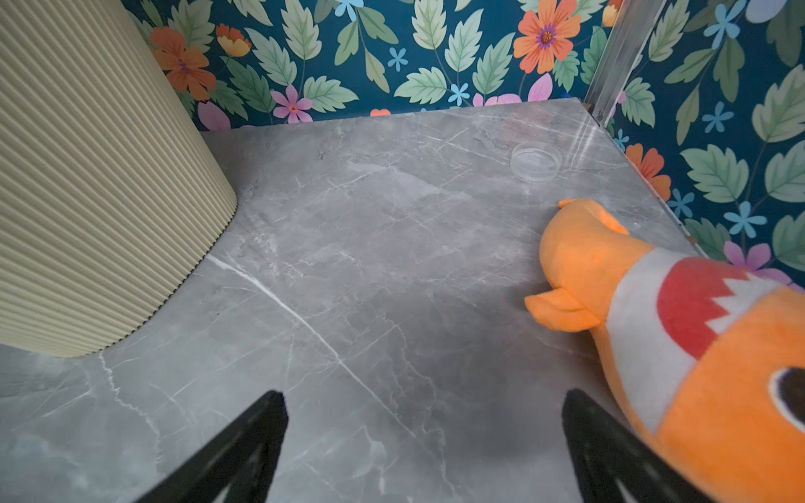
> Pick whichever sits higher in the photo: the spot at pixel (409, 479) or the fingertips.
the fingertips
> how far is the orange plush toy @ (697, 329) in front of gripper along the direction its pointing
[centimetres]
around 4.0cm
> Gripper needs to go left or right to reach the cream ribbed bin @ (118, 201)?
left
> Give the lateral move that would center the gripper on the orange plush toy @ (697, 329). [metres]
0.130m to the right
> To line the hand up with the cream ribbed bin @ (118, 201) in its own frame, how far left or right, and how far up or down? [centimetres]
21.2cm to the left, 2.5cm up
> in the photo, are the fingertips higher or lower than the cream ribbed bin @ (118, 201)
lower
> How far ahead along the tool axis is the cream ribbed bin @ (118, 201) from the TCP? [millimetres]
around 126mm
